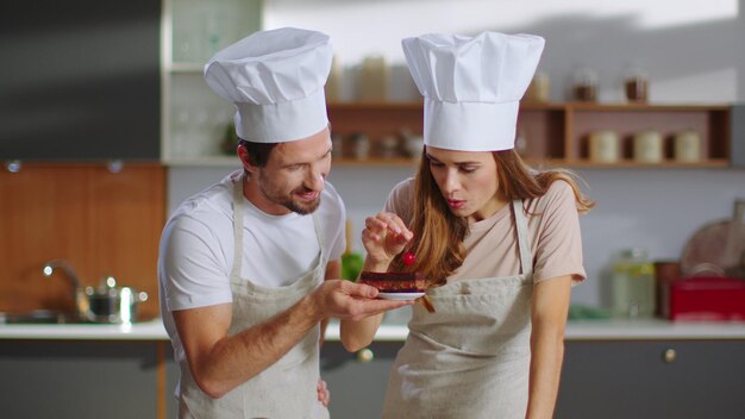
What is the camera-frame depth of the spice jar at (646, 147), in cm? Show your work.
Opposite edges: (648, 130), (648, 163)
True span across the line of sight ≈ 14.0 cm
Span in the image = 163 - 130 = 33 px
Focal length ≈ 1010 px
Depth = focal length * true span / span in the image = 1010 * 14.0 / 33 = 428.5 cm
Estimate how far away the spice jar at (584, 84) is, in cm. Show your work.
Opposite edges: (584, 67), (584, 102)
True span across the line of sight ≈ 14.8 cm
Span in the image = 102 - 67 = 35 px
Depth = focal length * true span / span in the image = 1010 * 14.8 / 35 = 427.1 cm
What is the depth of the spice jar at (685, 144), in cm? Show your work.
Opposite edges: (687, 130), (687, 163)
True span across the line of sight ≈ 13.9 cm
Span in the image = 163 - 130 = 33 px
Depth = focal length * true span / span in the image = 1010 * 13.9 / 33 = 425.4 cm
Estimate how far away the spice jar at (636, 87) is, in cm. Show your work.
Opposite edges: (636, 67), (636, 103)
True span across the line of sight ≈ 15.0 cm
Span in the image = 103 - 67 = 36 px
Depth = focal length * true span / span in the image = 1010 * 15.0 / 36 = 420.8 cm
